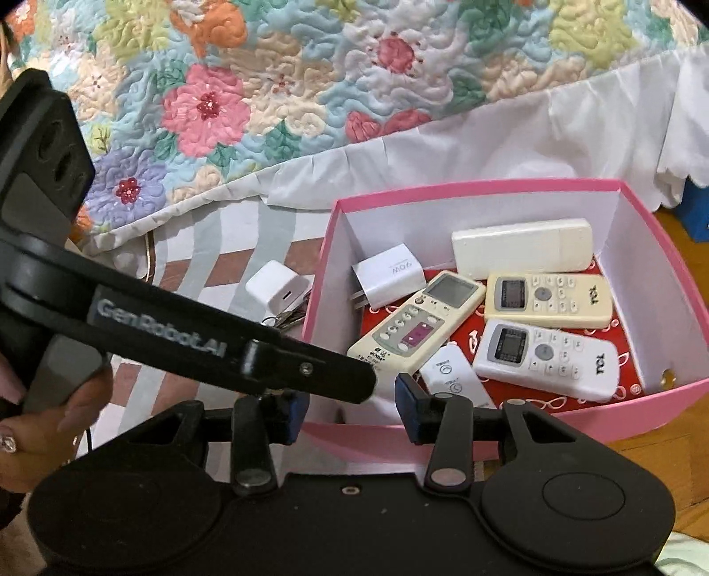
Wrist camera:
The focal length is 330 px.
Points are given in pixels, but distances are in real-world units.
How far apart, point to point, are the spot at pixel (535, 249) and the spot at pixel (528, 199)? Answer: approximately 48 millimetres
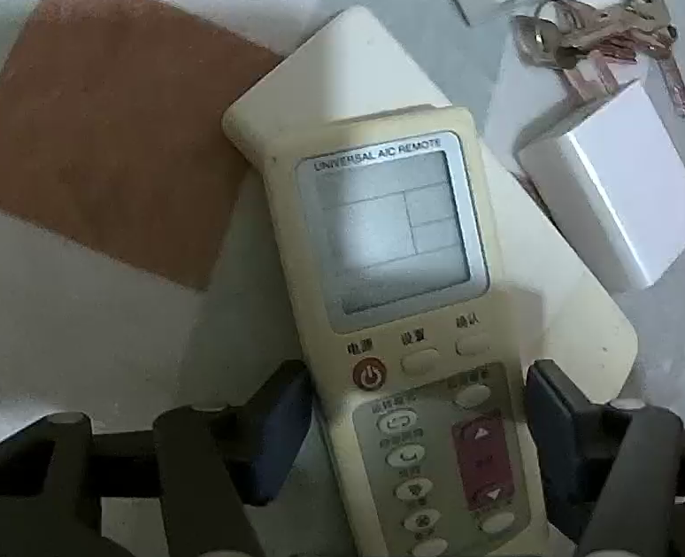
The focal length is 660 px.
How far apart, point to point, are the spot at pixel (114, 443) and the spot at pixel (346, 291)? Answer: approximately 62 millimetres
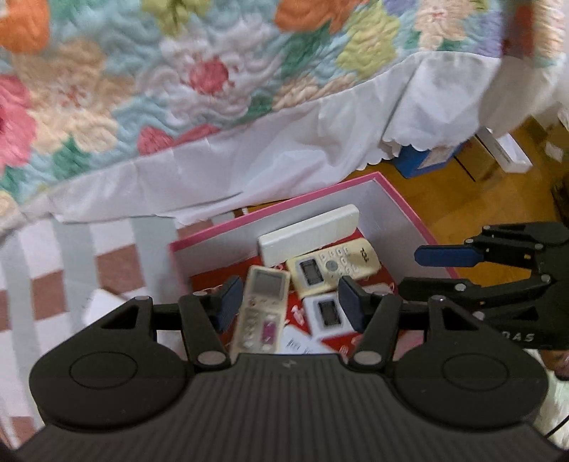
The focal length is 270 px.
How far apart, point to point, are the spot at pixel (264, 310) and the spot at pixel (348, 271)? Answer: approximately 122 millimetres
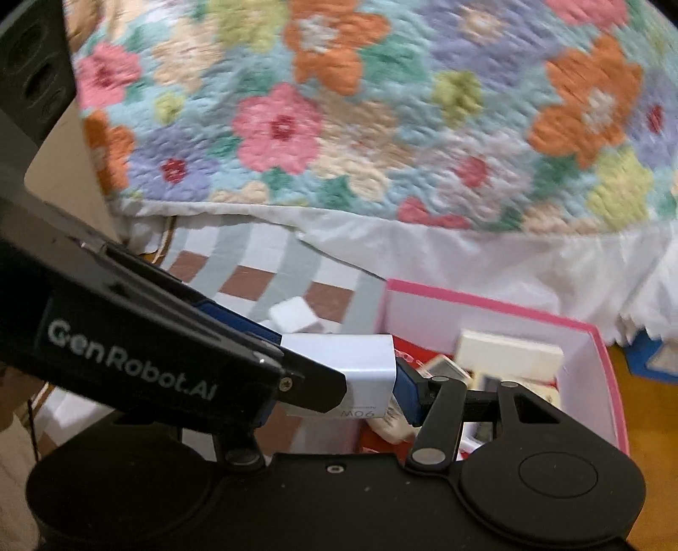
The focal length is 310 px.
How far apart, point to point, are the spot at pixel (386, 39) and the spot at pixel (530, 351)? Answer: approximately 408 millimetres
